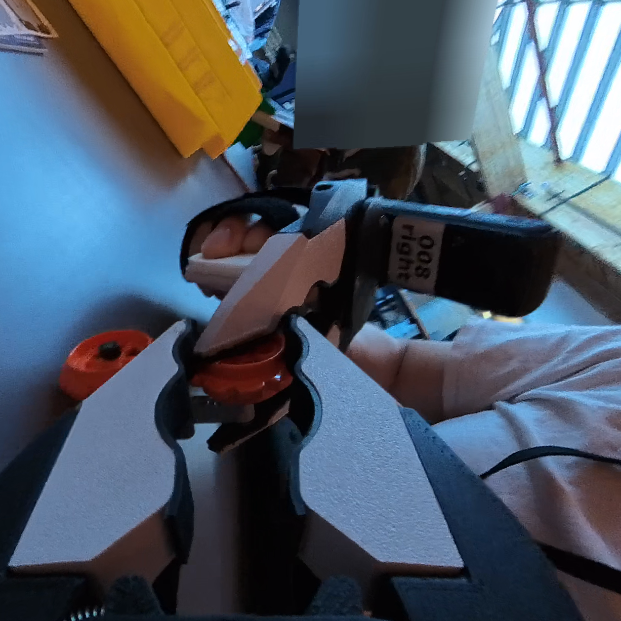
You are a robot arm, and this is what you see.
1. Let me know the depth of the loose orange wheel at x=100, y=360. In centimetres, please. Roughly is fine.
approx. 13 cm
2. Could you estimate how far the point at x=253, y=179 is from the camera, in centimetres? Roughly is fine.
approx. 81 cm
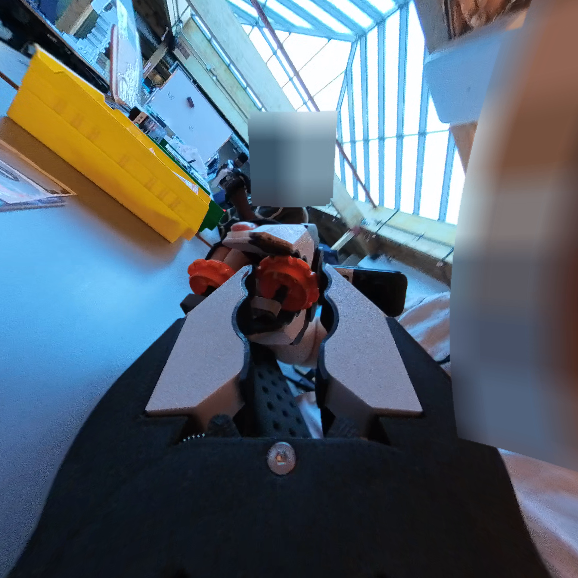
3. Let me know the depth of the point at x=51, y=450. In centimetres, please. Roughly is fine.
approx. 11 cm
4. Could you estimate how far the point at x=396, y=275 is from the camera, in centimetres? Roughly is fine.
approx. 22 cm
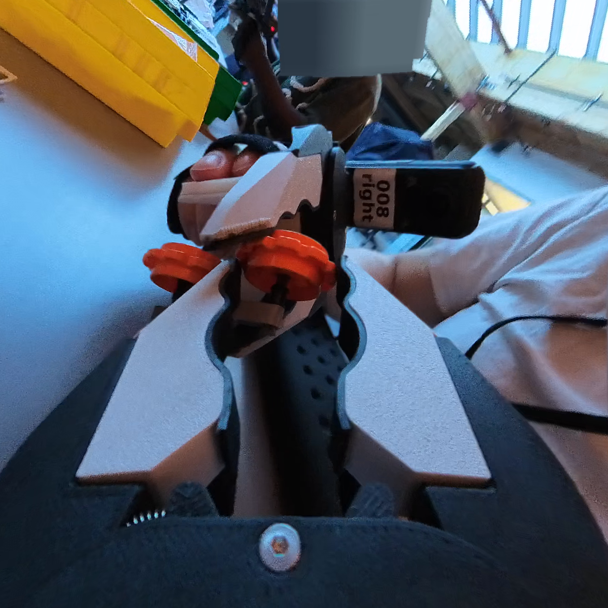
5. Let me know the depth of the point at x=268, y=222. In centimetres, please. Roughly is fine.
approx. 12 cm
6. Could you estimate how far the point at x=470, y=480 is from the camera, in centimetres? Roughly is fine.
approx. 6 cm
